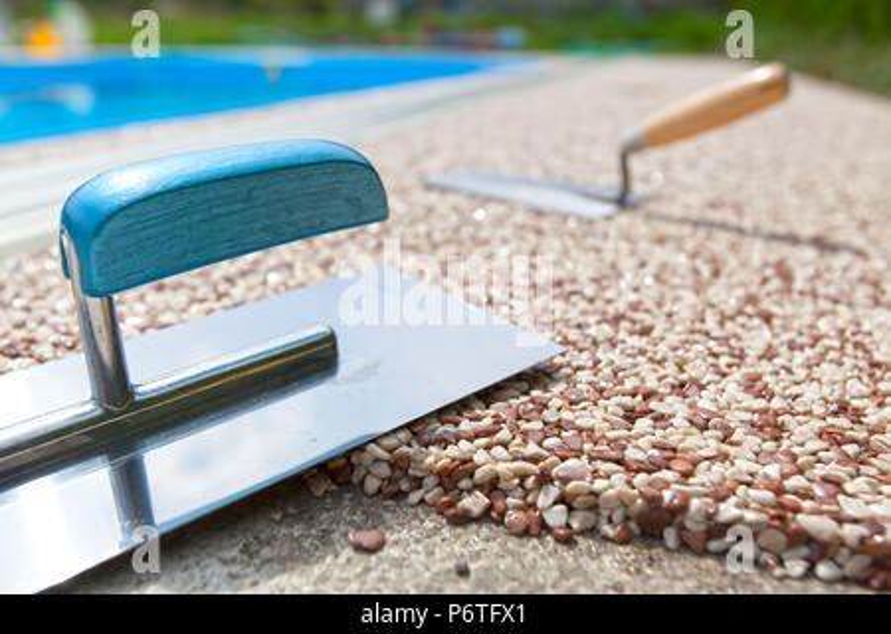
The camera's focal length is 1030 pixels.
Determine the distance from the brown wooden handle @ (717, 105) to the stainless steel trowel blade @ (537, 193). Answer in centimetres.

It comes to 14.9 centimetres.

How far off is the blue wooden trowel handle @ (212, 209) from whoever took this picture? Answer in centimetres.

The depth is 43.3 centimetres.

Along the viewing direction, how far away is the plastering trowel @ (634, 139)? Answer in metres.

About 0.736 metres.

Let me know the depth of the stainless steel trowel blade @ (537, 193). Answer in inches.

I'd say 30.6 inches.

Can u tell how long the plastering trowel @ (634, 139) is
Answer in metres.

About 0.255 metres, I think.

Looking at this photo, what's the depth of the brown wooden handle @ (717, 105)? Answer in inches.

About 27.3 inches from the camera.

